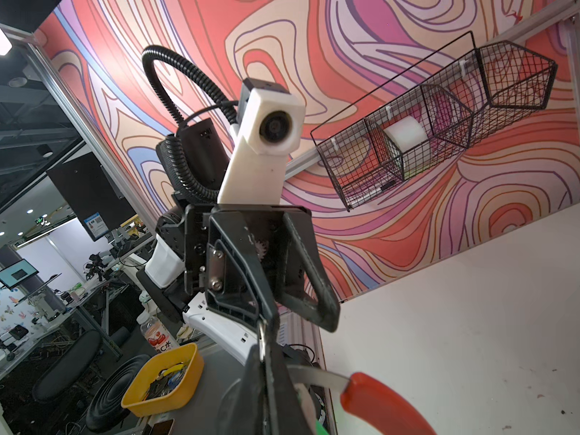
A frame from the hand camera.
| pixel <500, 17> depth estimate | 55.4 cm. |
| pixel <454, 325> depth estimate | 51.8 cm. |
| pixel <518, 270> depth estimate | 55.9 cm. |
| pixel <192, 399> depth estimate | 64.2 cm. |
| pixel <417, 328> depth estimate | 54.6 cm. |
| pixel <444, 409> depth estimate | 41.5 cm. |
